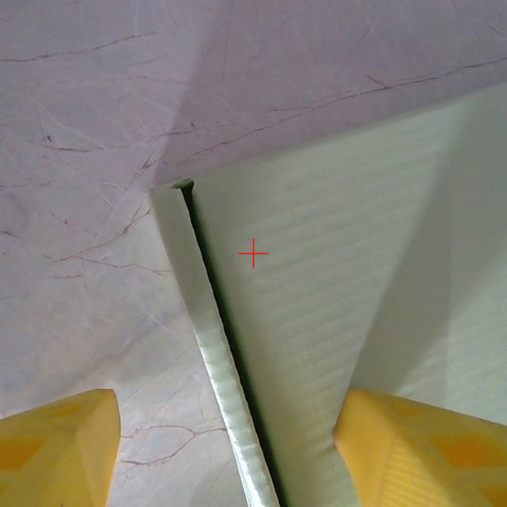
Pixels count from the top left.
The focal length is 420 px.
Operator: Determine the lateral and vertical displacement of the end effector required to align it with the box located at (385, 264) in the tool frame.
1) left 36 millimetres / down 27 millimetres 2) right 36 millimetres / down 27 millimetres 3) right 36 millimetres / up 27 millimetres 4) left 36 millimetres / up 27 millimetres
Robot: 3
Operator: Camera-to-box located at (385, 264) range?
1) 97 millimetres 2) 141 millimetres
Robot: 1
